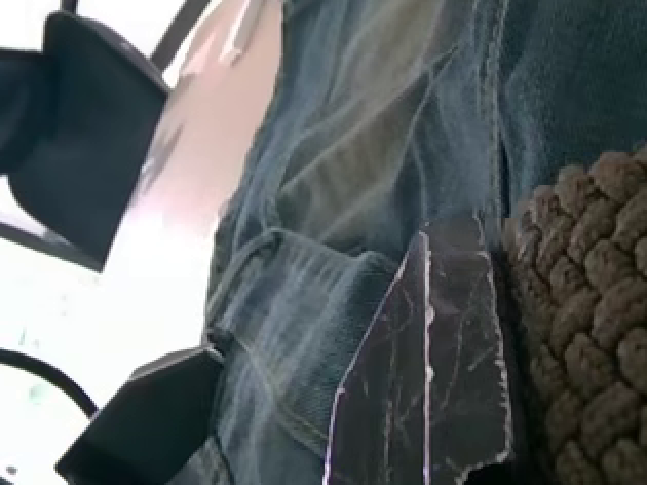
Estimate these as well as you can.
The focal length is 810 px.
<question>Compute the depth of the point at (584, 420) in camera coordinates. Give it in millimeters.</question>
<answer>around 62mm</answer>
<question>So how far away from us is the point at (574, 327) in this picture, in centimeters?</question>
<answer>around 6.5cm</answer>
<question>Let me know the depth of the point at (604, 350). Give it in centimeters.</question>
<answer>around 6.2cm</answer>
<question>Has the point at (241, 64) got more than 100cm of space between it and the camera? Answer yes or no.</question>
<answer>no</answer>
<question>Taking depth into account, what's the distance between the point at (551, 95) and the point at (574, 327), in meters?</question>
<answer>around 0.106m</answer>
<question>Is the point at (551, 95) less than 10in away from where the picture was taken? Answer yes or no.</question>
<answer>yes</answer>
